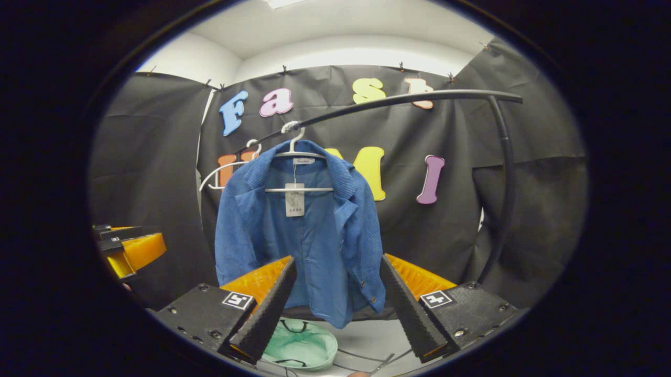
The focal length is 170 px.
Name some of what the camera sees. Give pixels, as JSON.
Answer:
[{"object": "pale grey floor", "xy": [367, 340]}]

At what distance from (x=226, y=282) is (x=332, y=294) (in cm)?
32.0

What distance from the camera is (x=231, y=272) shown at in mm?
351

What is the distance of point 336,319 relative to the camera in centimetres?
38.9

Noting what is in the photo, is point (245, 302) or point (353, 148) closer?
point (245, 302)

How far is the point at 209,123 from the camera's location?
2.637 feet

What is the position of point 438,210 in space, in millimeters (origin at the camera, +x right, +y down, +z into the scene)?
(593, 116, 843)

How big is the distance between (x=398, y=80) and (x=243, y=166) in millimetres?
1059

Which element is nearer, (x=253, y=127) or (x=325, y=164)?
(x=325, y=164)

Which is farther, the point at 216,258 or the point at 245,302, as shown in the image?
the point at 216,258

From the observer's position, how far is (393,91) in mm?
797

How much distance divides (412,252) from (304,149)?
2.941 ft

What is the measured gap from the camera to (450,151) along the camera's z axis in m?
0.801

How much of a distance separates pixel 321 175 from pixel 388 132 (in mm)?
591

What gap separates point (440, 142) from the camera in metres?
0.788

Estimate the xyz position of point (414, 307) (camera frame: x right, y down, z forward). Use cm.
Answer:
(4.3, 7.3, 6.4)

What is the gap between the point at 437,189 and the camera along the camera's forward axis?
0.829m

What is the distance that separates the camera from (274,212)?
0.407 m
